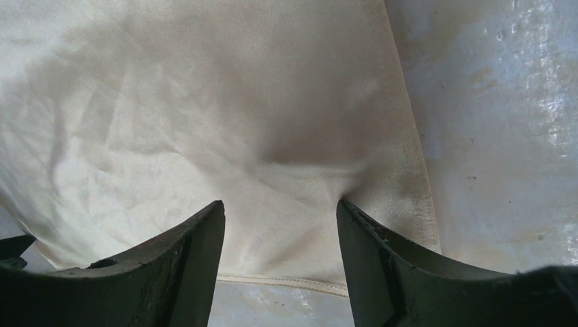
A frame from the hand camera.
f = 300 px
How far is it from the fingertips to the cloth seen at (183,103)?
7.7 centimetres

